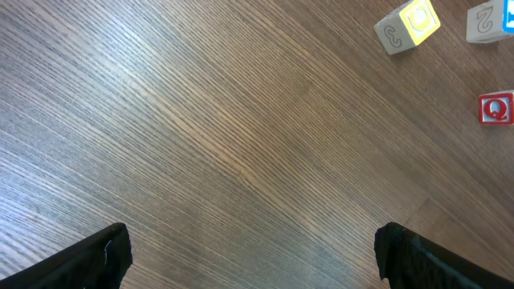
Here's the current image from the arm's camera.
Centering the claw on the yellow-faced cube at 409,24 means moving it 118 millimeters to the right and 68 millimeters up.
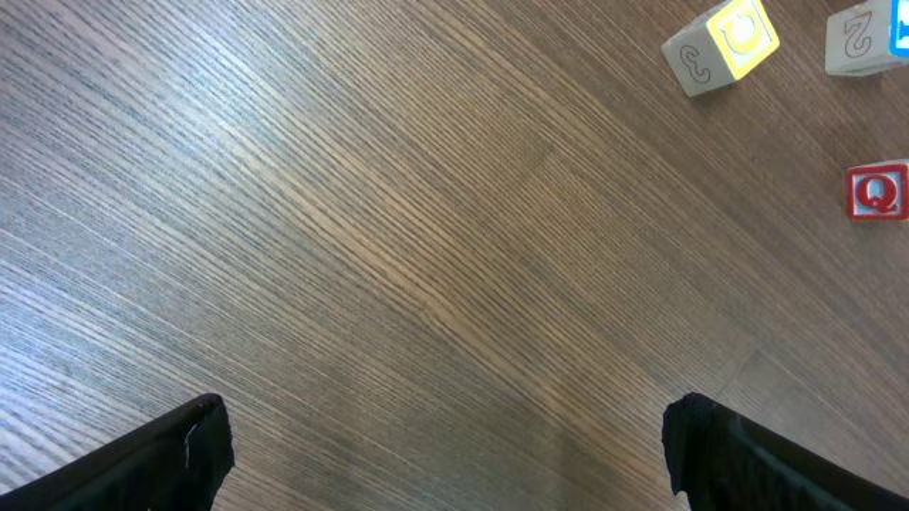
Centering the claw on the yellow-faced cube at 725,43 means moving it 119 millimeters to the right and 68 millimeters up.
